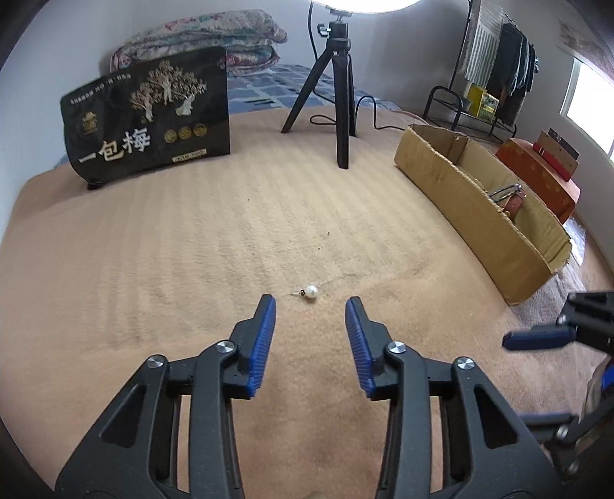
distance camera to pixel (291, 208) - 22.6 centimetres
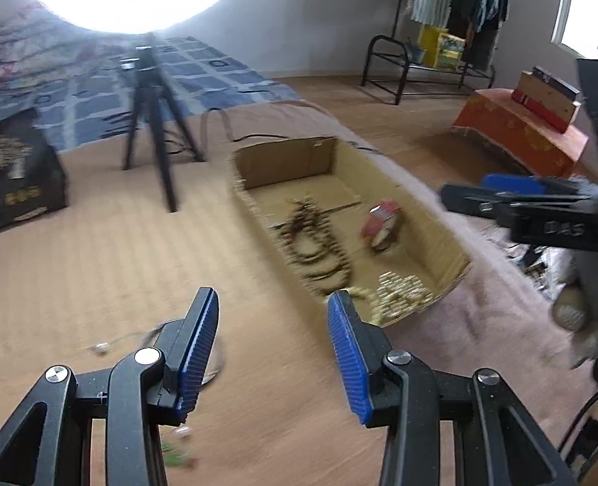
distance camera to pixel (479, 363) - 27.2 centimetres
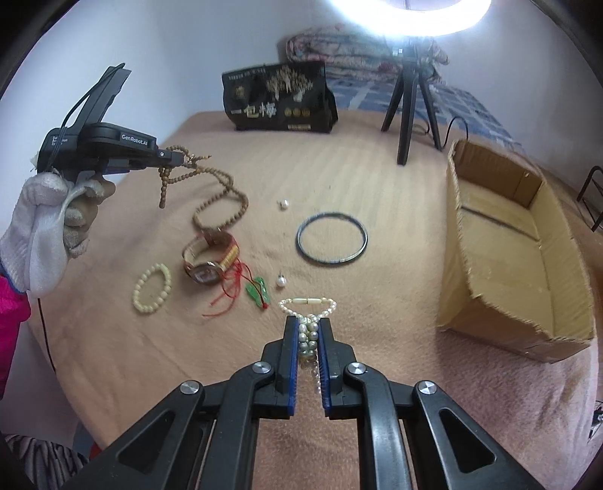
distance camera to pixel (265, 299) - 19.8 centimetres
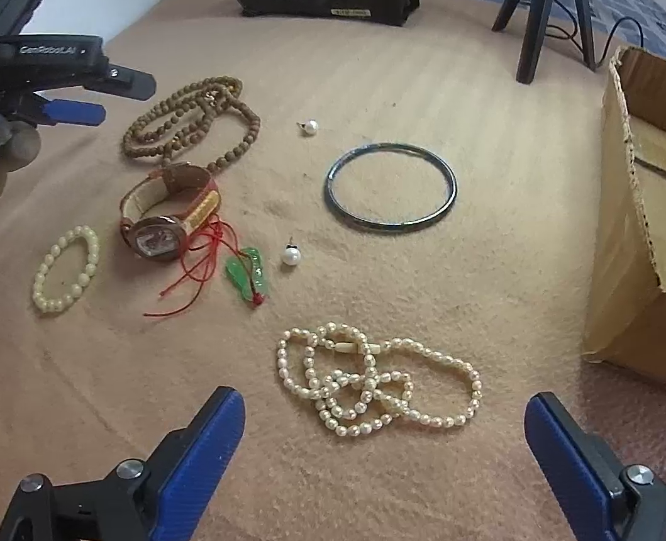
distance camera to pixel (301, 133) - 24.4 centimetres
